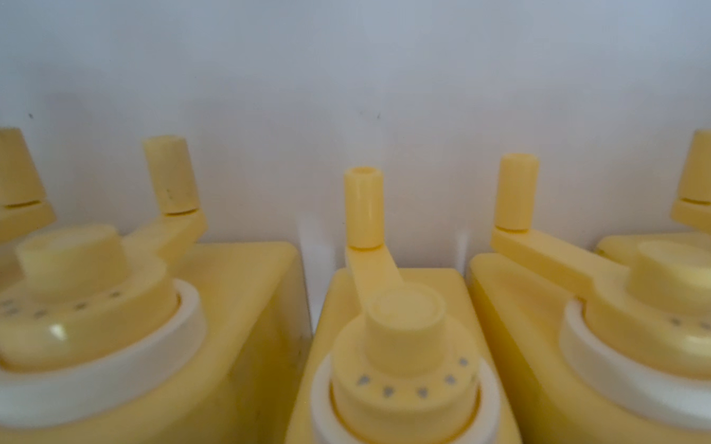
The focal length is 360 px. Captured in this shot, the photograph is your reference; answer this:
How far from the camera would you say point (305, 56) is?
0.121 metres

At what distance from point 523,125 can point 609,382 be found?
0.279ft

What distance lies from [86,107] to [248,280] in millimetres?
77

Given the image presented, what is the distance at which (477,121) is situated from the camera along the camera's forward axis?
0.121 metres

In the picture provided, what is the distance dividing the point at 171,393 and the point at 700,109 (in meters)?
0.173

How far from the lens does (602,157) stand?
120mm

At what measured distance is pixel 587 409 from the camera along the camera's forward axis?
6.1cm

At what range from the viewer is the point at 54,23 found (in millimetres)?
126

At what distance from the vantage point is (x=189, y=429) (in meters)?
0.069

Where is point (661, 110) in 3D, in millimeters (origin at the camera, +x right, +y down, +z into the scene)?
(107, -36, 113)

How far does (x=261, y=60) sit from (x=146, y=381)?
0.093 meters

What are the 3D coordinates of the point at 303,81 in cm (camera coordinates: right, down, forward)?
(-1.6, -4.3, 12.3)

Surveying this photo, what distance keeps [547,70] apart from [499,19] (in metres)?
0.022

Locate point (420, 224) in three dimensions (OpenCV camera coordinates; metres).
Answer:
(0.025, 0.001, 0.133)

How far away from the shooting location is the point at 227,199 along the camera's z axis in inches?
5.40

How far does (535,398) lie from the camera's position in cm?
6.9

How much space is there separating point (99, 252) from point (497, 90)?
0.376ft

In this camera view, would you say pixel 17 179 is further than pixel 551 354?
Yes

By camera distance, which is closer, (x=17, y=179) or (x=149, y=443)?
(x=149, y=443)

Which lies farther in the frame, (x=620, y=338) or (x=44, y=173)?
(x=44, y=173)

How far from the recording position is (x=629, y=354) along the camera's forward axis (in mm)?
62

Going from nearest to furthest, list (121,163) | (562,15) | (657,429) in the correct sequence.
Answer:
1. (657,429)
2. (562,15)
3. (121,163)

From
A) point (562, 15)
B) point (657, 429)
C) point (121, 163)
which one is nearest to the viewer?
point (657, 429)
